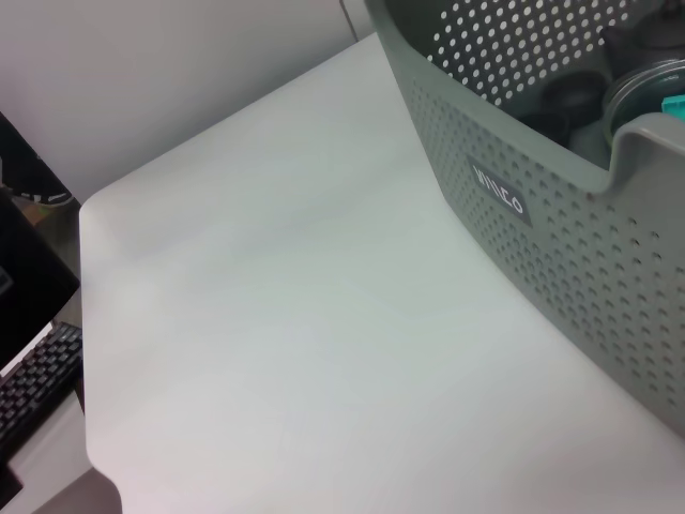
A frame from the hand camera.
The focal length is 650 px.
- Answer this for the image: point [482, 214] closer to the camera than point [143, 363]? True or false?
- true
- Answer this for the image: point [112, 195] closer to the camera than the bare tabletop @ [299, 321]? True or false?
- false
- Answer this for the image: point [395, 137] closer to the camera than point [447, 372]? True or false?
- false
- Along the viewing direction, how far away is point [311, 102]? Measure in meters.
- 0.700 m
